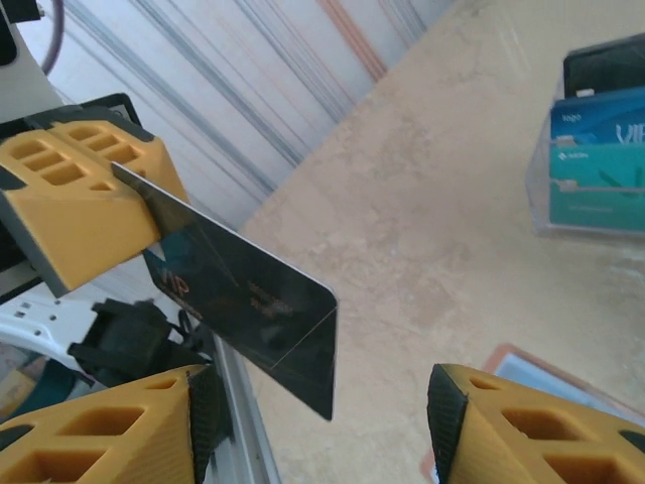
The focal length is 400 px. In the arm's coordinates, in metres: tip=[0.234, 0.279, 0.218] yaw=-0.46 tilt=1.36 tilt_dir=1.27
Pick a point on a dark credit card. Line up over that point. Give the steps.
Dark credit card: at (252, 298)
Spot straight below the gripper: (324, 383)
Offset right in the picture ≈ -0.010 m
Offset up in the picture ≈ 0.020 m
Picture right, in the arm's axes = (cos(yaw), sin(yaw)) = (cos(-0.46), sin(-0.46)) = (0.896, -0.444)
Picture up, in the arm's axes = (-sin(yaw), cos(yaw)) = (0.444, 0.896)
Move = offset right × picture right + offset up × picture up = -0.010 × (0.896, -0.444) + 0.020 × (0.444, 0.896) = (0.000, 0.022) m
Target = tip + move = (0.234, 0.279) + (0.000, 0.022) = (0.234, 0.301) m
Distance to move = √(0.000² + 0.022²) = 0.022 m
Lined up to begin with (within 0.02 m)? 0.022 ≥ 0.02, so no
